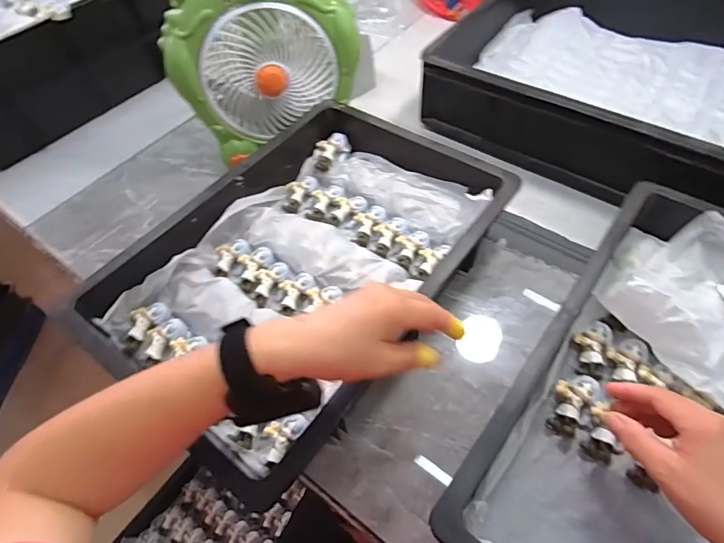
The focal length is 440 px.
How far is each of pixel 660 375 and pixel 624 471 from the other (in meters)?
0.101

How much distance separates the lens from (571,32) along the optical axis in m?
0.765

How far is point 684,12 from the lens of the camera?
699 mm

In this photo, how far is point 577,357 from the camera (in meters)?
0.460

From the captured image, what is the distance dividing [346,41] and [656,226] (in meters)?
0.439

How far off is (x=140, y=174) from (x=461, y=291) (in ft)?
1.739

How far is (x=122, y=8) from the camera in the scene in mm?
719

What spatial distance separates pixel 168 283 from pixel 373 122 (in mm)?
349

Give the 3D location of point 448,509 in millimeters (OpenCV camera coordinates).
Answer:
(63, 173, 318)

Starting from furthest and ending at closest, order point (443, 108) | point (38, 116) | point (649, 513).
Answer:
point (38, 116) > point (443, 108) > point (649, 513)

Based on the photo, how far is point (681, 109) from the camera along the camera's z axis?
2.070 feet

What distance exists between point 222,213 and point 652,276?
19.98 inches

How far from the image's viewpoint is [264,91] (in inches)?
22.54

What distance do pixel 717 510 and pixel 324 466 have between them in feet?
0.994

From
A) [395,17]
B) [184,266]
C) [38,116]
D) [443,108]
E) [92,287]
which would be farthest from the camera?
[395,17]

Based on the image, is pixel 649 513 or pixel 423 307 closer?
pixel 423 307

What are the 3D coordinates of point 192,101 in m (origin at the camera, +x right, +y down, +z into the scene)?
(-0.227, -0.227, 0.585)

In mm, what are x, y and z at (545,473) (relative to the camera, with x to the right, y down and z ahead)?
(167, 184, 398)

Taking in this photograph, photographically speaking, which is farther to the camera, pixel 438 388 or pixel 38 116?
pixel 38 116

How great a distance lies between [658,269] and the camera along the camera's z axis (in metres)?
0.494

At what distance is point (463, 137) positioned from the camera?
0.672 m

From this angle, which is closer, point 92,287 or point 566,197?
point 92,287

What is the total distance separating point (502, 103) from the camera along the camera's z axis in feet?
2.018
